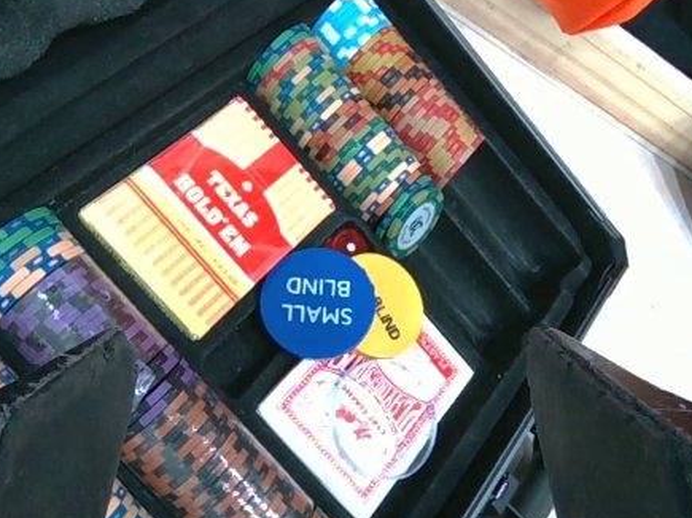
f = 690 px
| required jaw opening for the blue disc located at (315,288) | 4.8cm |
